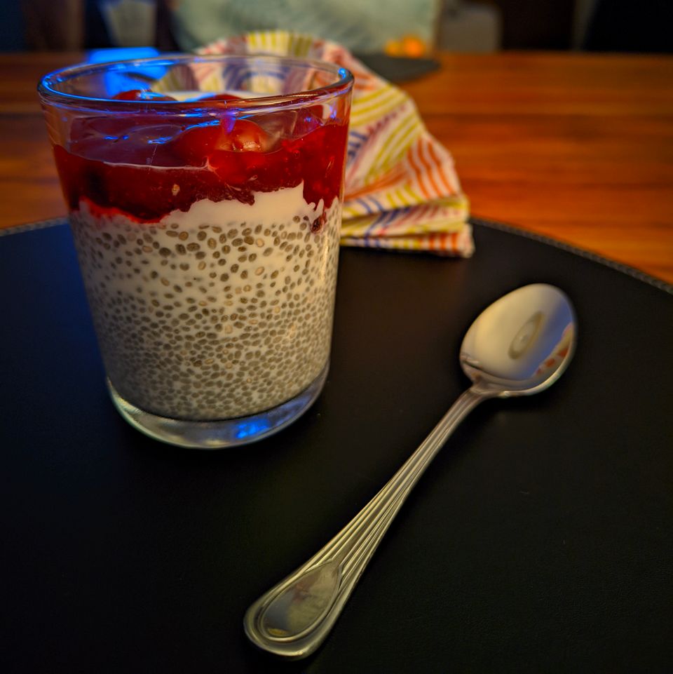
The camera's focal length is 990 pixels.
sensor-to-surface at x=540, y=445 distance: 28.1 cm.
the red berry sauce depth (from camera): 23.2 cm.
camera range to the spoon handle: 23.7 cm.
nearer item, the surface at x=22, y=441 vs the clear glass tumbler: The clear glass tumbler.
